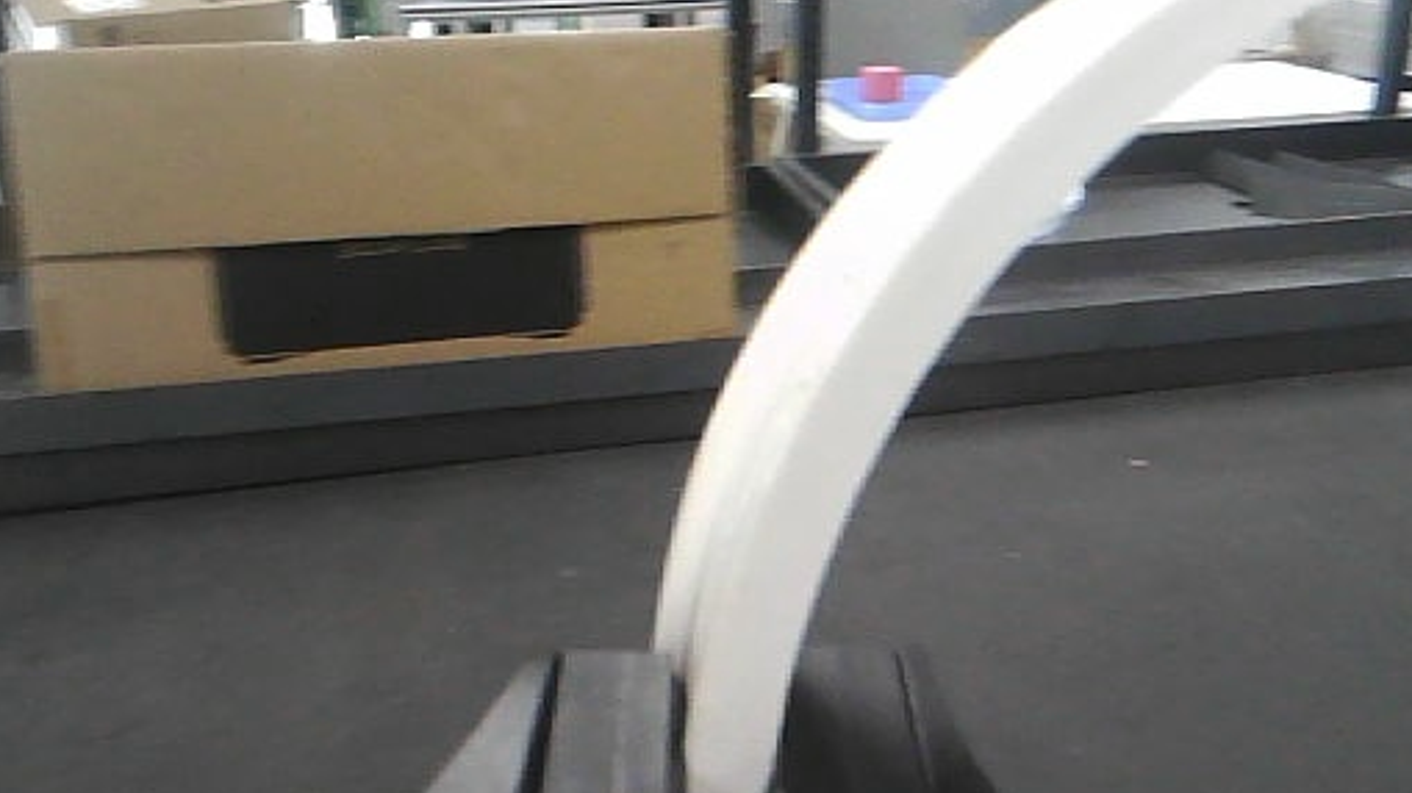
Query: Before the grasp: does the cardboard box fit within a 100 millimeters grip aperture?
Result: no
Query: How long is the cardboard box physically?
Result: 435 millimeters
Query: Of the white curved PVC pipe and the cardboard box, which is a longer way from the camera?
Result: the cardboard box
